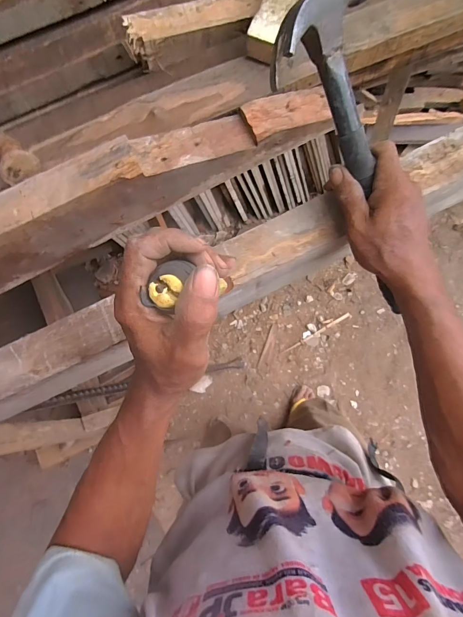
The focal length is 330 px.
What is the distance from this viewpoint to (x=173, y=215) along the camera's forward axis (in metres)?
1.20

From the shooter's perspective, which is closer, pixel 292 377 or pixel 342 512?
pixel 342 512

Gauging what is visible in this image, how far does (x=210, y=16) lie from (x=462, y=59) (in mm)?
986

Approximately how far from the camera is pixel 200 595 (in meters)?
0.23

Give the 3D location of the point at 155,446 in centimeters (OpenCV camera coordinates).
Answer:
(-6.9, 12.5, 29.9)

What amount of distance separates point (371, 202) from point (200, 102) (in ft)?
1.01

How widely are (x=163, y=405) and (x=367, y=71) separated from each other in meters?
0.57

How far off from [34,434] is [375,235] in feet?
2.83

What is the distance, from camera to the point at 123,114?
48.5 centimetres

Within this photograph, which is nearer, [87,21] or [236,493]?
[236,493]

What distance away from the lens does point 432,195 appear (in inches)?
15.11

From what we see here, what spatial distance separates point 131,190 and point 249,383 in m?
0.98

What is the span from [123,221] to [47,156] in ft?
0.47

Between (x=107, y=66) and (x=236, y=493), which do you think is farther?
(x=107, y=66)

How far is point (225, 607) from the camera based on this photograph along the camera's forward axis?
20.9 cm

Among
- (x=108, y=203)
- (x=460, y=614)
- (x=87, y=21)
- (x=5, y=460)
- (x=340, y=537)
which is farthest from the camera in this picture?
(x=5, y=460)

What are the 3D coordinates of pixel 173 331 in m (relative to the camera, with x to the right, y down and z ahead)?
(-0.039, 0.016, 0.229)

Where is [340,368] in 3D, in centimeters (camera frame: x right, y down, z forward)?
(43.4, 24.2, 131.2)

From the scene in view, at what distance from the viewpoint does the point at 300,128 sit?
487 millimetres

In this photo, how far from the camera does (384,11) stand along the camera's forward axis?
477 mm

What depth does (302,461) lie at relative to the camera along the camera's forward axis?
1.396ft

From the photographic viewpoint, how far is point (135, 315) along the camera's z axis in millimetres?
234

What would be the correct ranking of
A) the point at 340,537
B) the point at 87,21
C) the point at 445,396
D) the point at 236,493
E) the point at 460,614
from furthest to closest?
the point at 87,21 → the point at 236,493 → the point at 445,396 → the point at 340,537 → the point at 460,614
